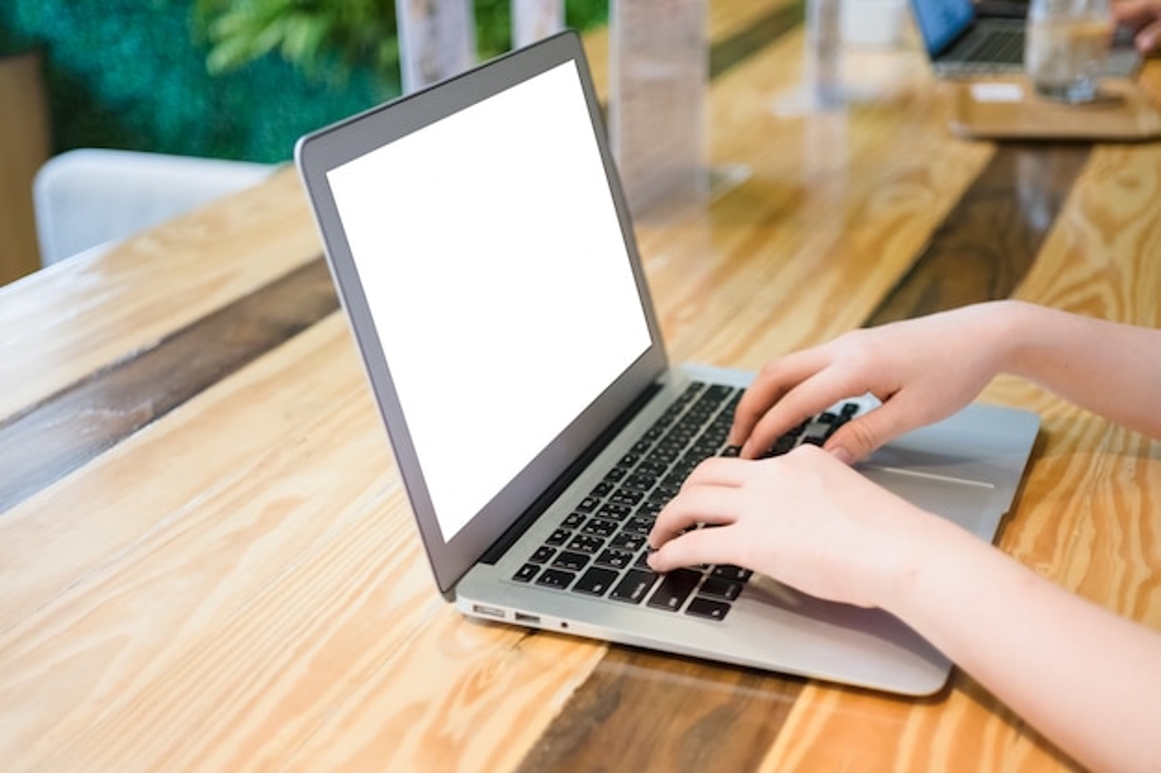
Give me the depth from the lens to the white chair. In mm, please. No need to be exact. 2121 millimetres
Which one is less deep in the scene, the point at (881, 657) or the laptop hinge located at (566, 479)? the point at (881, 657)
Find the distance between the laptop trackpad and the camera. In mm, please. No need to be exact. 1013 millimetres
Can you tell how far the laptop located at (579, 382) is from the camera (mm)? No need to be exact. 1050 millimetres
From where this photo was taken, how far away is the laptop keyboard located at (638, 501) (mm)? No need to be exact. 996 millimetres
